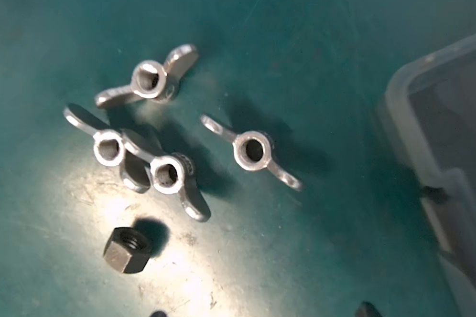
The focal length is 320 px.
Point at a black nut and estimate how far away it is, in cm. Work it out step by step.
Position in the image: (126, 254)
Endpoints: (108, 240), (147, 261)
Size in the image = √((147 − 108)² + (261 − 240)²) = 44 px
Actual size ≈ 2.1 cm
Distance = focal length × actual size / size in the image = 320 × 2.1 / 44 = 15.3 cm
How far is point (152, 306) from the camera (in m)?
0.172
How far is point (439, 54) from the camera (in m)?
0.149
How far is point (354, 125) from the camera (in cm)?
15.6
